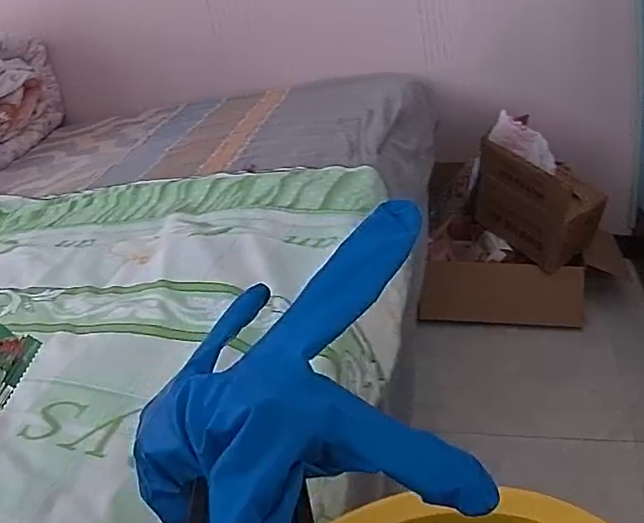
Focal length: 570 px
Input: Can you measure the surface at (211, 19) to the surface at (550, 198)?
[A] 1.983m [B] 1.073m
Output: [B]
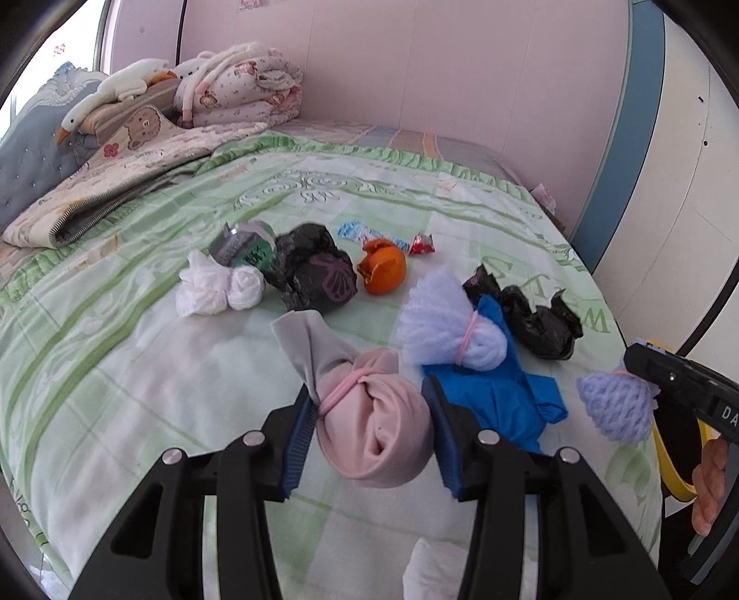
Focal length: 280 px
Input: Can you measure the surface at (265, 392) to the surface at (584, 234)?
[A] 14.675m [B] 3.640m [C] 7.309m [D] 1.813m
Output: [D]
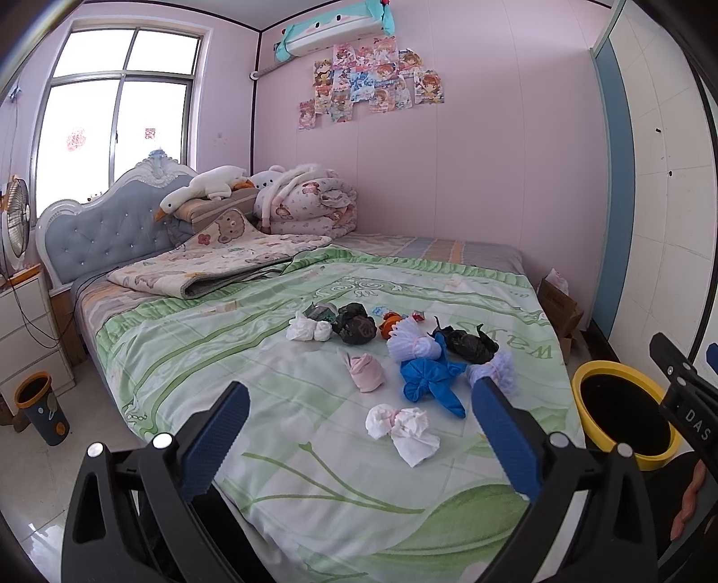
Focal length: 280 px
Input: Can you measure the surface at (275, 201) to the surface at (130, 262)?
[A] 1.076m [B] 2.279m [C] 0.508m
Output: [A]
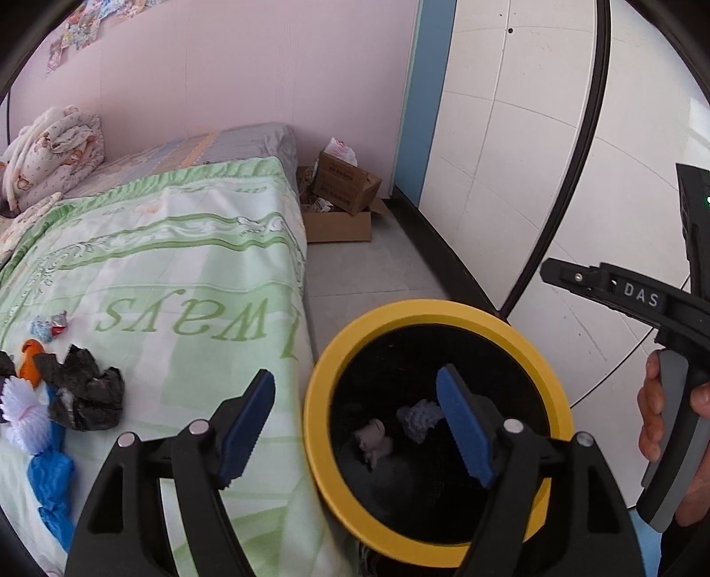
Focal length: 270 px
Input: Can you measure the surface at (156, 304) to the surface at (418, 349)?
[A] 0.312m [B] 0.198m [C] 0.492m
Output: [A]
